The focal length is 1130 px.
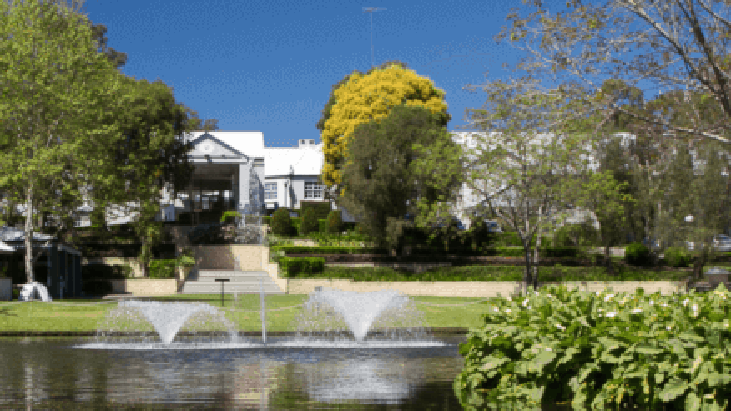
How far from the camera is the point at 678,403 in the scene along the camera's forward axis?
36.8 ft

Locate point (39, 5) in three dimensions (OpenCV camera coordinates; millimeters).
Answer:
(-11786, -7258, 39573)

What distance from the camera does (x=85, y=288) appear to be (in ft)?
140

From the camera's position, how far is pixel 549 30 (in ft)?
52.2

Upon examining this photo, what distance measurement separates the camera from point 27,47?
36709 mm

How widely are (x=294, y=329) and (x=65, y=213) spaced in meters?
17.1

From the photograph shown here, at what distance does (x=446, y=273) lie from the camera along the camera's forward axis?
43.6 m

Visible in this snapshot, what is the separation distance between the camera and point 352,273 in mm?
44334

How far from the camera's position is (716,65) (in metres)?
15.3

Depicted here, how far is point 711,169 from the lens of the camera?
46.5 metres

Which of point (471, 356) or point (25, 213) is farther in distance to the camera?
point (25, 213)

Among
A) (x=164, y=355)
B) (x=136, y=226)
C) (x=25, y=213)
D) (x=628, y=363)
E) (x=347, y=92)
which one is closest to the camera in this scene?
(x=628, y=363)

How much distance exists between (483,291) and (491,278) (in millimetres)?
1610

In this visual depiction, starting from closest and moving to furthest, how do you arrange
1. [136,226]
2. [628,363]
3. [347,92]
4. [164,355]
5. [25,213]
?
[628,363] < [164,355] < [25,213] < [136,226] < [347,92]

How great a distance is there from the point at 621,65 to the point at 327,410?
722cm

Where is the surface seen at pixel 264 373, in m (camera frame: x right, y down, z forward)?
(-1.44, 2.39, 16.02)

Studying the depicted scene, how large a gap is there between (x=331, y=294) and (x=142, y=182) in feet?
57.0

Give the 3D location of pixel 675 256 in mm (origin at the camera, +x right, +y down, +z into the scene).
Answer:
(12684, 2125, 49761)

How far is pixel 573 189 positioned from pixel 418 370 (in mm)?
21432

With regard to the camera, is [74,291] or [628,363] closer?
[628,363]

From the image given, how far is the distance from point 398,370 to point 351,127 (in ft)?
172

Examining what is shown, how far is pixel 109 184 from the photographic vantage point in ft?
129

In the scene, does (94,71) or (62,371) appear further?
(94,71)
